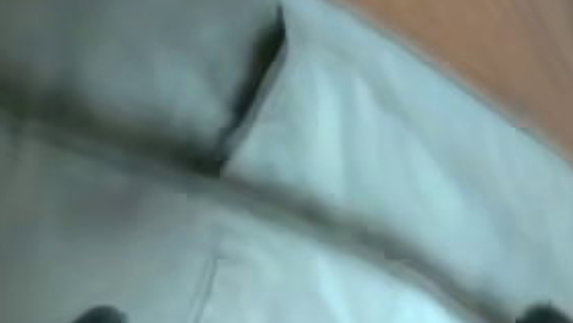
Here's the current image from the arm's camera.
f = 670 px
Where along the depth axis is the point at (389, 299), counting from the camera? 32.8cm.
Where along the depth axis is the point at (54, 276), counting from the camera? 23.4cm.
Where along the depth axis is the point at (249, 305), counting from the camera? 28.1cm.
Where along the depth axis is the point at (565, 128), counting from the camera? 41.7cm.
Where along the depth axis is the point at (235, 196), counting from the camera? 27.5cm.
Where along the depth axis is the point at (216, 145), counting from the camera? 26.9cm.
